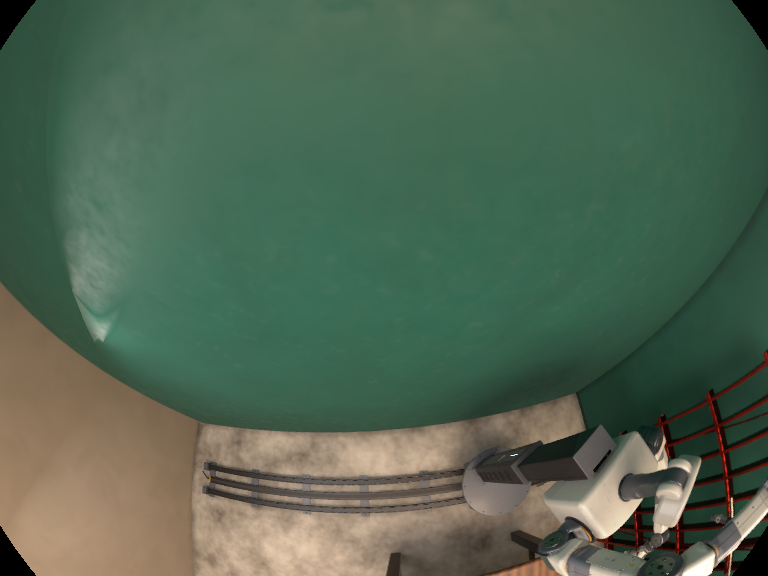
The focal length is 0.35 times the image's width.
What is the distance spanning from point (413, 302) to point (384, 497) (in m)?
1.64

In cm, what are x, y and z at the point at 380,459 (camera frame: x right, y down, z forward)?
(-2.4, 118.8, 162.9)

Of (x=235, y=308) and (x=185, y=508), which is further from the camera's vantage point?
(x=185, y=508)

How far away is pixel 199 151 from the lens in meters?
0.25

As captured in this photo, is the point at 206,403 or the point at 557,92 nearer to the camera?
the point at 557,92

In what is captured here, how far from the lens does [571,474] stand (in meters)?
0.50

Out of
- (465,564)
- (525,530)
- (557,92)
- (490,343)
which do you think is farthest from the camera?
(525,530)

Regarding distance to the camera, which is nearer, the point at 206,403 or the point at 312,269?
the point at 312,269

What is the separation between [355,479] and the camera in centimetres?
151.3

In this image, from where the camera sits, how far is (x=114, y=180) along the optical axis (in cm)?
24.1

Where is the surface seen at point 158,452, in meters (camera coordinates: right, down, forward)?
(-1.625, 1.185, 1.220)

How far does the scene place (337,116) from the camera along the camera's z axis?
0.819 ft

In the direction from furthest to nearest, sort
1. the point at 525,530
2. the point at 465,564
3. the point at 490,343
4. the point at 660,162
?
the point at 525,530
the point at 465,564
the point at 490,343
the point at 660,162

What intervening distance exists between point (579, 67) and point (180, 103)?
466mm

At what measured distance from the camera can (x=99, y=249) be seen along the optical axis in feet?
1.08

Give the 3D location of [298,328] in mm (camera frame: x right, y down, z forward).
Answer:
(-189, 90, 578)

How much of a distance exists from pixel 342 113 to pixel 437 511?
2047mm

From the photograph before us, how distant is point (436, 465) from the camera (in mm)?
1570

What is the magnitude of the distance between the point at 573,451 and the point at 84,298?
141.6cm

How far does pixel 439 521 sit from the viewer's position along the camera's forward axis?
130.9cm

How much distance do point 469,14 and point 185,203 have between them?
421mm

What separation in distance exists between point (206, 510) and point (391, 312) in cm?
234.9

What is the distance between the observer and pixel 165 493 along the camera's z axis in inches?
43.67
